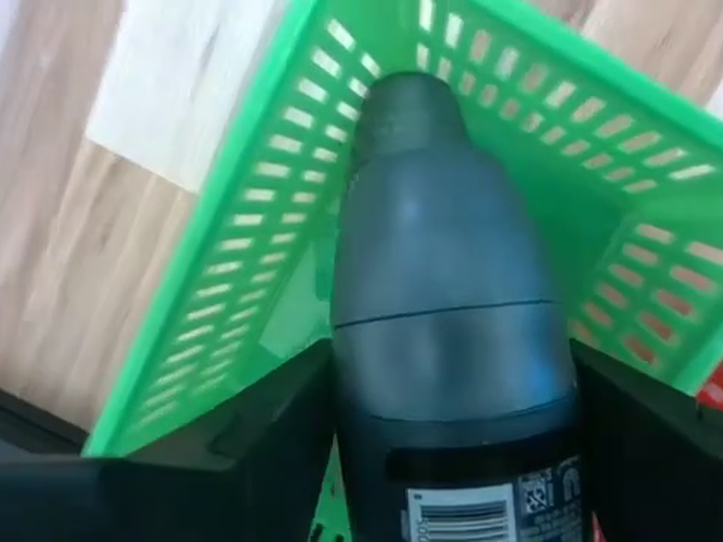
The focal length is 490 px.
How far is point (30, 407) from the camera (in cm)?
18.0
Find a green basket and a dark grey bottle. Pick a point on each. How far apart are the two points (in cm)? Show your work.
Green basket: pixel (678, 197), depth ≈ 12.3 cm
Dark grey bottle: pixel (445, 286), depth ≈ 7.8 cm
Offset across the image ≈ 6.6 cm
Depth offset = 12.3 - 7.8 = 4.5 cm
Total distance = √(offset across the image² + depth offset²) = √(6.6² + 4.5²) = 8.0 cm
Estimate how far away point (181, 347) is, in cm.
12.2
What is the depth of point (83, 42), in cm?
15.5
